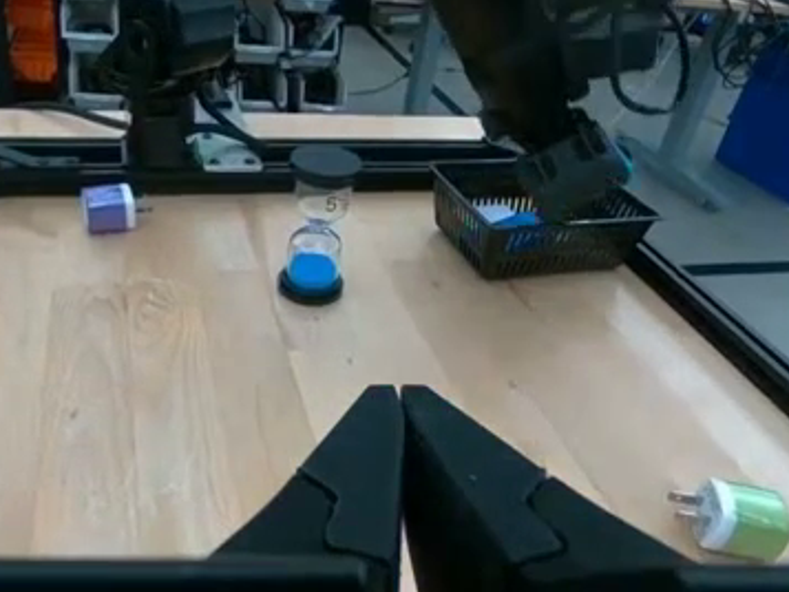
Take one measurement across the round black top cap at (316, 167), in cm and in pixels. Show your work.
Physical span ≈ 4.1 cm
Endpoints: (292, 167), (359, 167)
Span in pixels = 359 - 292 = 67 px
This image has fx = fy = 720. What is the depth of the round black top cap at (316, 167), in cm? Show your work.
Distance from the camera = focal length * physical span / span in pixels = 720 * 4.1 / 67 = 44.1 cm
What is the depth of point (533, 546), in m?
0.060
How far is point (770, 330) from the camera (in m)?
2.123
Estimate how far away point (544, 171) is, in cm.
42.7
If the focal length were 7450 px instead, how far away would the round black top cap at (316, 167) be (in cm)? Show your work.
Distance from the camera = focal length * physical span / span in pixels = 7450 * 4.1 / 67 = 455.9 cm
